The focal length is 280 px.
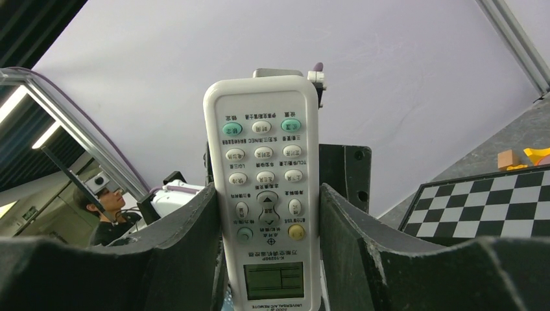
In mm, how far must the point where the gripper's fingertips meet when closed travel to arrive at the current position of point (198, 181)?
715

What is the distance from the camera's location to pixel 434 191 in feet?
1.966

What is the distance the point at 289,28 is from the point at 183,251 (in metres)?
0.727

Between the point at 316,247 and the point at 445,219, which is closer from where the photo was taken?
the point at 316,247

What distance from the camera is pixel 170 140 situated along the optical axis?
79.9 cm

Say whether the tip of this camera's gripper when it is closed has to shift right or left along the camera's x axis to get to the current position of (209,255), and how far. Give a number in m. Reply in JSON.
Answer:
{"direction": "left", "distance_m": 0.025}

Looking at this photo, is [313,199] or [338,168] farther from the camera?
[338,168]

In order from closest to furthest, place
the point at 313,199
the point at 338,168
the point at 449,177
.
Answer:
the point at 313,199, the point at 338,168, the point at 449,177

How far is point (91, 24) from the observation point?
742 millimetres

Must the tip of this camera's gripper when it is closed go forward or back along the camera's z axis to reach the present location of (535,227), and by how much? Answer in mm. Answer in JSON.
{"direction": "forward", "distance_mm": 241}

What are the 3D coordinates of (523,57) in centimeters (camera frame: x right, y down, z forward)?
(61.3, -24.3, 68.2)

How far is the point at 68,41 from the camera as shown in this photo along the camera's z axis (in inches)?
29.74

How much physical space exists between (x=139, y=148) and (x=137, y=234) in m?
0.809

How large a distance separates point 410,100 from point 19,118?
3748mm

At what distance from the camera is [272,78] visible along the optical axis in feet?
0.387

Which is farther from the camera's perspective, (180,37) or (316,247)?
(180,37)

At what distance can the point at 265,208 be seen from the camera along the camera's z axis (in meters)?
0.132

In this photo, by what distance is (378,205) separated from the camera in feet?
2.664

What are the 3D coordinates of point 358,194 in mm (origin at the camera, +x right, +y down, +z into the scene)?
(62, 28, 205)

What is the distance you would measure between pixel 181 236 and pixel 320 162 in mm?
160

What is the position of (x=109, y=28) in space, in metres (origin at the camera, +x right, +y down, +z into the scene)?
(-0.436, -0.341, 0.740)

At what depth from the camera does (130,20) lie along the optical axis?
0.732 metres

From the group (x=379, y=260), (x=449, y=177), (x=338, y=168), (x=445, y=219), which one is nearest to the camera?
(x=379, y=260)

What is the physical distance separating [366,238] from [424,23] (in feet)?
2.602

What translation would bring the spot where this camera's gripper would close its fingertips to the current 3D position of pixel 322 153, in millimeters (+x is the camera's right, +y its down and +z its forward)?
(41, -19, 77)

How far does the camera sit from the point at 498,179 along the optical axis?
0.501 m

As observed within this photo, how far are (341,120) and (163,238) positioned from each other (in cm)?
72.8
